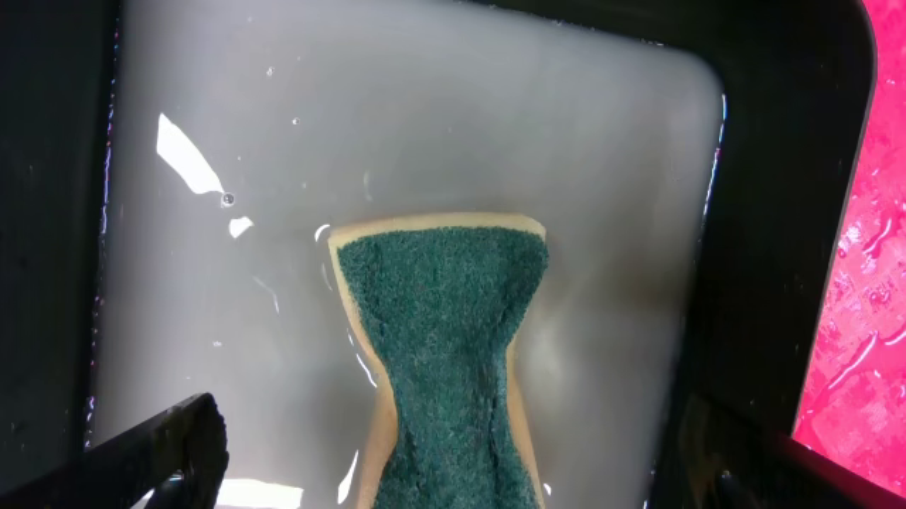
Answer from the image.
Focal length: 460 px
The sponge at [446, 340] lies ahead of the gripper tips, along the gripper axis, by 2.2 cm.
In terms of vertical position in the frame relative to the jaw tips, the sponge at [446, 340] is further up.
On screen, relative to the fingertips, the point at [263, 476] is lower.
